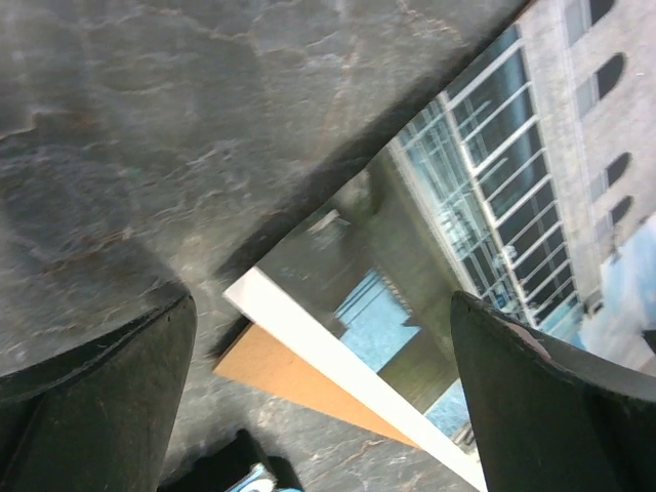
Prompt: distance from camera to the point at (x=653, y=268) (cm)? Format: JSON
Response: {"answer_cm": 31.9}

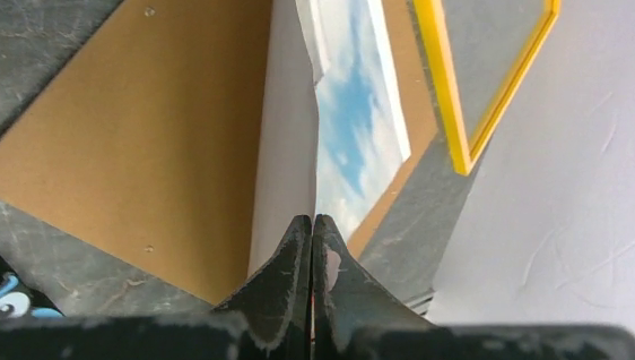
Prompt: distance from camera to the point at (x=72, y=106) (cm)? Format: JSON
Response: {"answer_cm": 23.1}

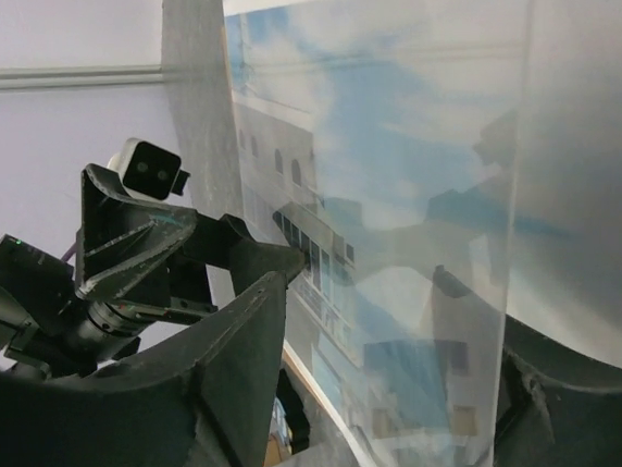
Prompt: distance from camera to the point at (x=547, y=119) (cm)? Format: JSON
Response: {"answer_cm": 12.7}

